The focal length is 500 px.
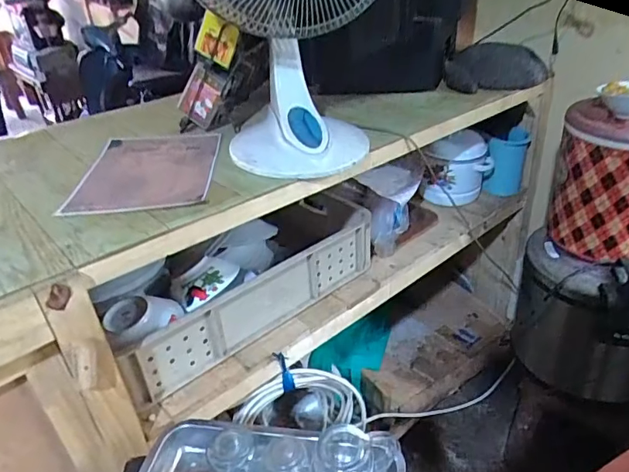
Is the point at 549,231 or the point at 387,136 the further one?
the point at 549,231

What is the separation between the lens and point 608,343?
1.030m

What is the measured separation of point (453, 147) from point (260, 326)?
68.9 cm

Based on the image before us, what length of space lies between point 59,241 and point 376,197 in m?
0.731

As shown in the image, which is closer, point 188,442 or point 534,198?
point 188,442

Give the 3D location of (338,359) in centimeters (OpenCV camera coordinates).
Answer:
(7.2, 36.3, 145.8)

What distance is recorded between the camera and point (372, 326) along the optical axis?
1.589 m

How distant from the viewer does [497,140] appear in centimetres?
137.8

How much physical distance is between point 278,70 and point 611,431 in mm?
1293

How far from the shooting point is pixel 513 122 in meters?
1.412

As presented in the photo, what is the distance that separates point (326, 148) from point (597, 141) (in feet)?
2.053

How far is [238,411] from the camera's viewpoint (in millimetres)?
968

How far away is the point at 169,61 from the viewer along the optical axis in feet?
8.710

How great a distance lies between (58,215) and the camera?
73.4 cm

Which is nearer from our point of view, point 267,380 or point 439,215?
point 267,380

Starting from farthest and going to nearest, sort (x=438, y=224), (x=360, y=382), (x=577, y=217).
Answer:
(x=360, y=382) > (x=438, y=224) > (x=577, y=217)

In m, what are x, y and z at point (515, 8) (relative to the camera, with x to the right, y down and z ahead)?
(0.576, -0.653, 1.380)

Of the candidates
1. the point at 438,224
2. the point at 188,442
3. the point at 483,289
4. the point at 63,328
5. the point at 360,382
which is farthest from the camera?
the point at 483,289

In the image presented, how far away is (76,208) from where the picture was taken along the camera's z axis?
745 mm

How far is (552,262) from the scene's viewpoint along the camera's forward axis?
1.151 m

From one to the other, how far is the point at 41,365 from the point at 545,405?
1202 millimetres

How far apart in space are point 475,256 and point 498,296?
0.268 m

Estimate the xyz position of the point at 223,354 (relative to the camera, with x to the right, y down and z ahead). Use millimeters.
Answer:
(-163, 212, 910)
